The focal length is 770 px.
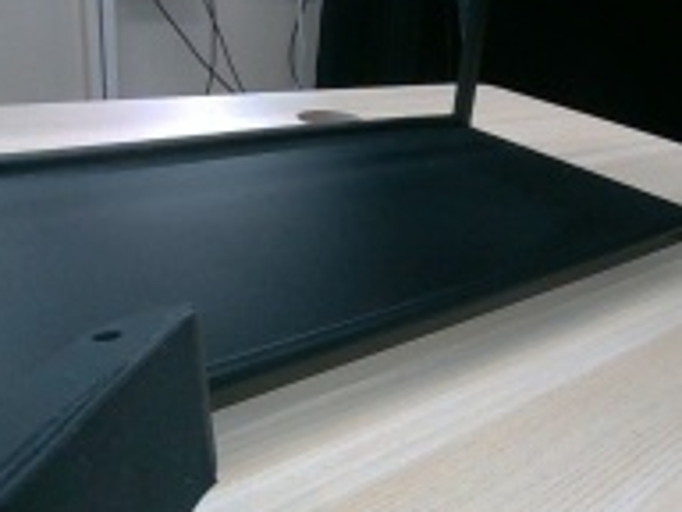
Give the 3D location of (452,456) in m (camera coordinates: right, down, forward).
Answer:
(0.033, 0.059, 0.226)

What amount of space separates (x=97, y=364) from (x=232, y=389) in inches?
6.48

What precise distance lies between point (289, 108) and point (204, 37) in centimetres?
126.2

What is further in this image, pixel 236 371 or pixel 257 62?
pixel 257 62

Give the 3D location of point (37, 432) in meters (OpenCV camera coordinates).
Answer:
(-0.024, 0.015, 0.070)

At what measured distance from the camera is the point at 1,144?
1.551ft

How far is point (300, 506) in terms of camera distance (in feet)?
0.676

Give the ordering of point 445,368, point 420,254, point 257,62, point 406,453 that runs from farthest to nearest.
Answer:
point 257,62, point 420,254, point 445,368, point 406,453

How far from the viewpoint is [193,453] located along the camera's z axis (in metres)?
0.092

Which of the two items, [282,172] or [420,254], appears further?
[282,172]

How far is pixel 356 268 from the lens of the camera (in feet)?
1.063

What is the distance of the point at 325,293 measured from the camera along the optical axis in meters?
0.303

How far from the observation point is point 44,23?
1.636 m

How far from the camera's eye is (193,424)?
0.092m

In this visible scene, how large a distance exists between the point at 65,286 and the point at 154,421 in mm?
227

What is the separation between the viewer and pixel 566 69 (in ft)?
4.545

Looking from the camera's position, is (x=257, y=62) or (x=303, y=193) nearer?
(x=303, y=193)

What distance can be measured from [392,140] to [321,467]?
31.6 centimetres

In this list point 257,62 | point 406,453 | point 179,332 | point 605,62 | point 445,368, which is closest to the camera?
point 179,332

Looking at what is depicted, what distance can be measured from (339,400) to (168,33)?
1634 mm

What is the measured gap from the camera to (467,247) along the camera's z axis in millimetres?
352

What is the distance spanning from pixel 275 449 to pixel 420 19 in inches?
58.60

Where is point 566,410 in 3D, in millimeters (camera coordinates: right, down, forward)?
(76, 52, 250)
